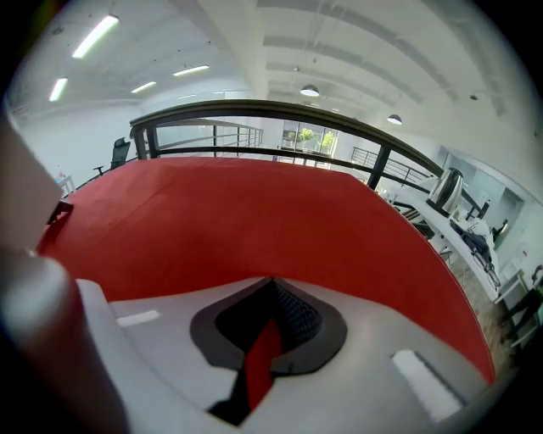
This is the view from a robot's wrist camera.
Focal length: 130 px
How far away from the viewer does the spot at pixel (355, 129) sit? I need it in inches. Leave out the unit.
20.2

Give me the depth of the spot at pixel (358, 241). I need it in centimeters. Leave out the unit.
16.0

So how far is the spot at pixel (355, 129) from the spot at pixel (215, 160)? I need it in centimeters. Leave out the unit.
68.3

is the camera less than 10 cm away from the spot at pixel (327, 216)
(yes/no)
No

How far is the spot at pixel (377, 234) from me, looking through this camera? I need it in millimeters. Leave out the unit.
174

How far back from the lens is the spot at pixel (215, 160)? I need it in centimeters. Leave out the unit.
46.6

